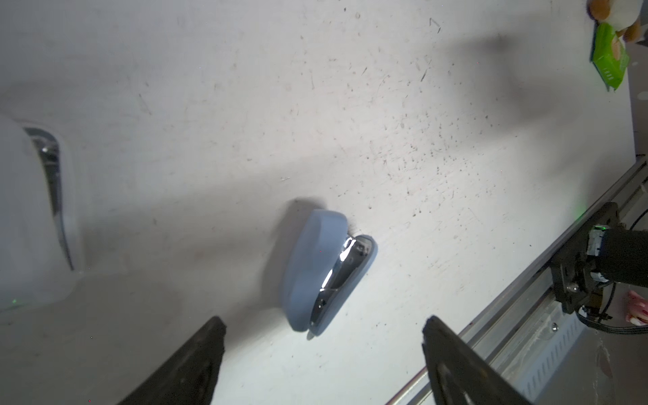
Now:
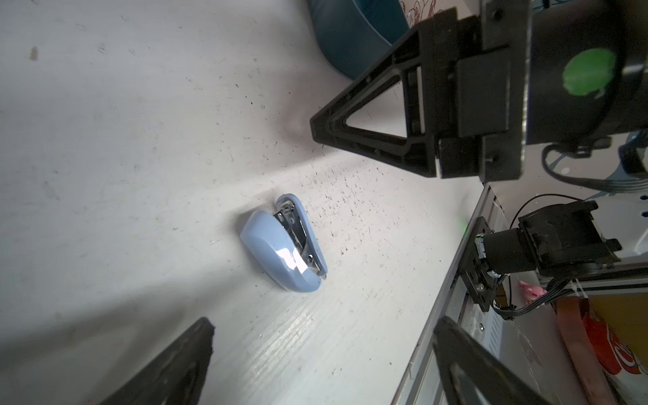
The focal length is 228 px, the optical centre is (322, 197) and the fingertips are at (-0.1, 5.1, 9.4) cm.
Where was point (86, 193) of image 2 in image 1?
[172, 110]
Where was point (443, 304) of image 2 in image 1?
[516, 292]
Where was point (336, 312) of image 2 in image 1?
[393, 272]
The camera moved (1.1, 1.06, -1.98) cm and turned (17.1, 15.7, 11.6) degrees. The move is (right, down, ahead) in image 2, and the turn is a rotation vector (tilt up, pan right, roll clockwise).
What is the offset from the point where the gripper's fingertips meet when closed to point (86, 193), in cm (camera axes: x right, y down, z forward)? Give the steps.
In image 1: (172, 110)
Lens distortion: small
Without the rotation = (172, 110) rotated by (-17.1, -15.7, -11.6) degrees = (61, 214)
Parallax in x = 61 - 86 = -25 px
Pixels from centre = 61 - 322 = -261 px
Depth = (focal length · move right - pixels from centre · move ahead) / parallax = (228 · 1.1 - (-261) · (-1.98)) / (-25) = (250.8 - 516.78) / (-25) = -265.98 / (-25) = 10.6 cm
Right of the camera = (x - centre x) · depth / focal length = (86 - 322) · 10.6 / 228 = -11.0 cm
Down from the camera = (y - centre y) · depth / focal length = (193 - 197) · 10.6 / 228 = -0.2 cm
Offset = (right, down, depth) - fingertips = (-11.0, -0.2, 10.6) - (-0.1, 5.1, 9.4) = (-10.9, -5.3, 1.2) cm
Would closing now pinch that exact spot? no
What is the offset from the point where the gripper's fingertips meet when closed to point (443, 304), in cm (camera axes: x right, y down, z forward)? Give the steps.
In image 1: (516, 292)
Lens distortion: small, but non-square pixels can throw off triangulation
Estimated depth ≈ 27.8 cm
Right of the camera ≈ 14.8 cm
Down from the camera ≈ 12.2 cm
Offset = (right, down, depth) - fingertips = (14.8, 12.2, 27.8) - (-0.1, 5.1, 9.4) = (14.9, 7.1, 18.4) cm
Would closing now pinch that exact spot? no
